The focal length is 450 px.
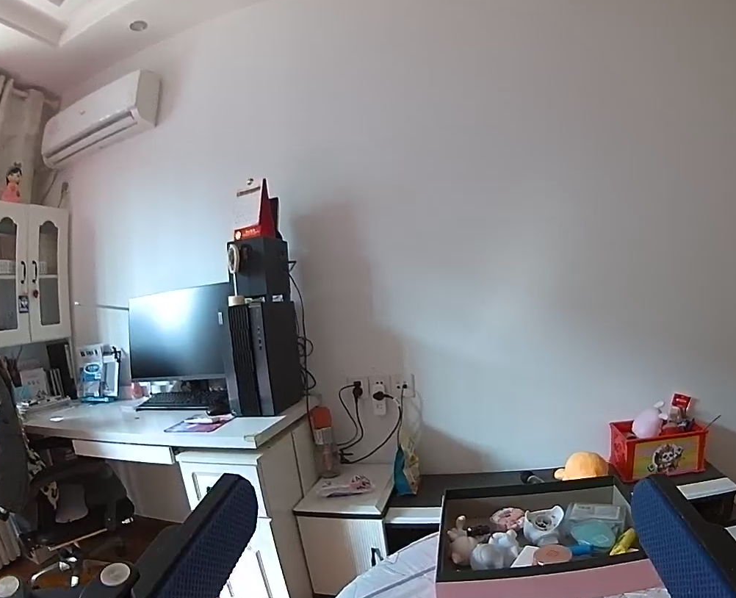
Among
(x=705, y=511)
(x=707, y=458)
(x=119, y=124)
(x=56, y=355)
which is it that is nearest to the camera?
(x=705, y=511)

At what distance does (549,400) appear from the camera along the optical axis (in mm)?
1520

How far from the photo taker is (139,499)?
2.014 meters

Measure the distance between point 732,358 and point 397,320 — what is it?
1353 millimetres

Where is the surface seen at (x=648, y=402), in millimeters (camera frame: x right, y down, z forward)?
(1040, 376, 1424)

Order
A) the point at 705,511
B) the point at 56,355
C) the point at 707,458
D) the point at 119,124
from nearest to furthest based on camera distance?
the point at 705,511, the point at 707,458, the point at 119,124, the point at 56,355

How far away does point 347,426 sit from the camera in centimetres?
167.7

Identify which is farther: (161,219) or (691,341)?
(161,219)

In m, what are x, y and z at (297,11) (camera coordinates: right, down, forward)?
(-0.384, -1.367, 1.826)

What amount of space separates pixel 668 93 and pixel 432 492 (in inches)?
72.73

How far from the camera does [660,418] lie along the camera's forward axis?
125.7 centimetres

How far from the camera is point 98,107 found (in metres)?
1.879

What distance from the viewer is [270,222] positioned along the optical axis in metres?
1.572

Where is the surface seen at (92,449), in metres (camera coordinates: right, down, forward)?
(-1.027, 0.500, 1.359)

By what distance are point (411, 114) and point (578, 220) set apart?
0.759 metres

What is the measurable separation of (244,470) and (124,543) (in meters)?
1.243

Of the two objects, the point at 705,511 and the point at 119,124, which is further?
the point at 119,124

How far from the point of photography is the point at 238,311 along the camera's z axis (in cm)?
142.7

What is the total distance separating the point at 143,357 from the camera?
5.789 ft

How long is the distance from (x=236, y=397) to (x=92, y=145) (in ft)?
5.536

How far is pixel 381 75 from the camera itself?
171.5 cm

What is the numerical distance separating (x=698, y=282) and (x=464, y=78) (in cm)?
122.1
